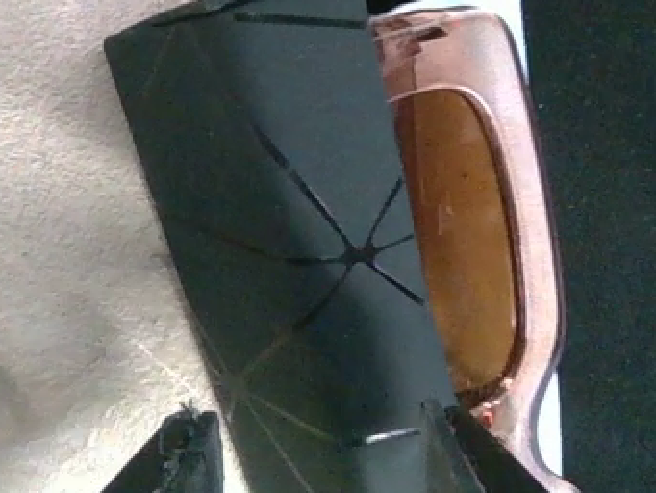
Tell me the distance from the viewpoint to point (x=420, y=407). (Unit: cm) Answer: Depth: 10.7 cm.
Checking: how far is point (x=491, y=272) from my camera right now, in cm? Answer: 11.7 cm, roughly.
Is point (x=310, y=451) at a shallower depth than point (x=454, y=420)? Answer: No.
